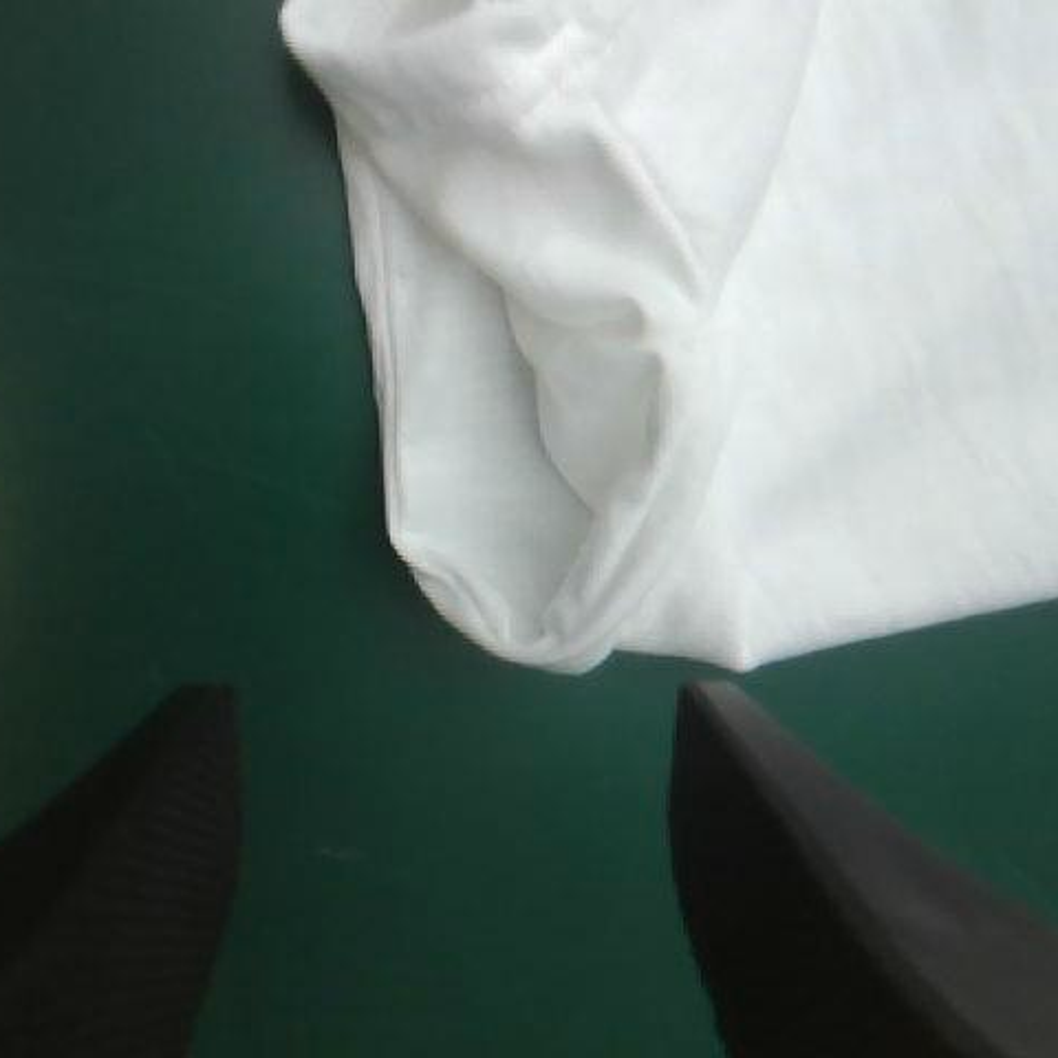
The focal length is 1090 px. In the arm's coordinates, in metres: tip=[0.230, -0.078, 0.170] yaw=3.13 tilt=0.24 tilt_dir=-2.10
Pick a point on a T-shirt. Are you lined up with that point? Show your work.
T-shirt: at (860, 329)
Spot straight below the gripper: (405, 574)
Error right in the image ~ 0.092 m
Error up in the image ~ 0.043 m
Image right, in the arm's axes = (cos(yaw), sin(yaw)) = (cos(3.13), sin(3.13)) = (-1.000, 0.012)
Image up, in the arm's axes = (-sin(yaw), cos(yaw)) = (-0.012, -1.000)
Move = error right * image right + error up * image up = 0.092 * (-1.000, 0.012) + 0.043 * (-0.012, -1.000) = (-0.093, -0.042) m
Target = tip + move = (0.230, -0.078) + (-0.093, -0.042) = (0.137, -0.120) m
Length of the move = sqrt((-0.093)**2 + (-0.042)**2) = 0.102 m
Lined up (within 0.02 m)? 0.102 >= 0.02, so no
